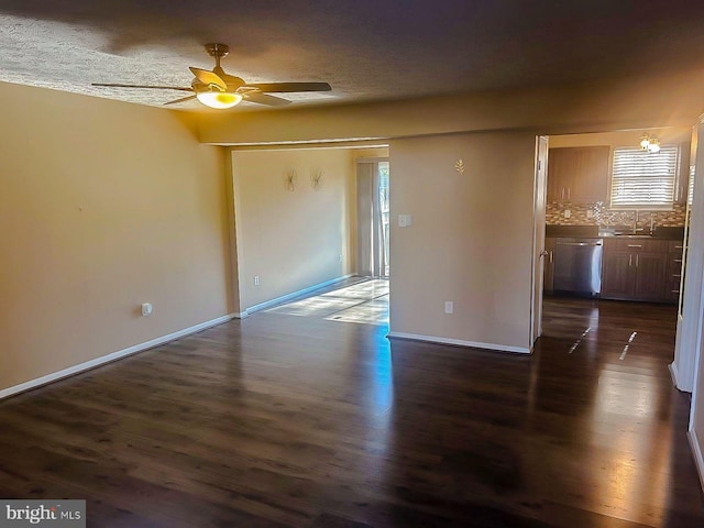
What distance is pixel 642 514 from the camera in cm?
230

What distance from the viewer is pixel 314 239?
7.75 metres

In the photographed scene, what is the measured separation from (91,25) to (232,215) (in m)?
3.55

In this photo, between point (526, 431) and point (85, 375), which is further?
point (85, 375)

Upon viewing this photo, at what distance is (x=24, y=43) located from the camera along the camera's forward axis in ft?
8.79

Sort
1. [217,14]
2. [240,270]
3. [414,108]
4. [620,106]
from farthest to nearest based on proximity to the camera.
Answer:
1. [240,270]
2. [414,108]
3. [620,106]
4. [217,14]

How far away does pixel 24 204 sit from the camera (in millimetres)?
3811

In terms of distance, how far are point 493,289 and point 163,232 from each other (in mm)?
3358

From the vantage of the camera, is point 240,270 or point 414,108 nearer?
point 414,108

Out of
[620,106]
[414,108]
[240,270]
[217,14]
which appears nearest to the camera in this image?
[217,14]

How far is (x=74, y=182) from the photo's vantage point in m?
4.17

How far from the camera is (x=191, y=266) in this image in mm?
5453

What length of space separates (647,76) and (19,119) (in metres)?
4.73

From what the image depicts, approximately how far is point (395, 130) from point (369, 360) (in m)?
2.16

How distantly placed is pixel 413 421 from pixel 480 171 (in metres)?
2.41

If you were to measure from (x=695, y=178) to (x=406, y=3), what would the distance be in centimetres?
277

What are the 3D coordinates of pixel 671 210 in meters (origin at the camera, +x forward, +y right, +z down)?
(6.55, 4.28, -0.71)

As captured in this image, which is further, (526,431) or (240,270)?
(240,270)

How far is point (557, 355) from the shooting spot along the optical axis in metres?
4.51

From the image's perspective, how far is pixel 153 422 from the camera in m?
3.33

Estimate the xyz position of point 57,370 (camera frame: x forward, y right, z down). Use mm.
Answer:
(4125, -2480, 895)

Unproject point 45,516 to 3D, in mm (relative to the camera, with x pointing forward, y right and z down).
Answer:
(2414, -1511, 1245)

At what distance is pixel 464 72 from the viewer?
134 inches
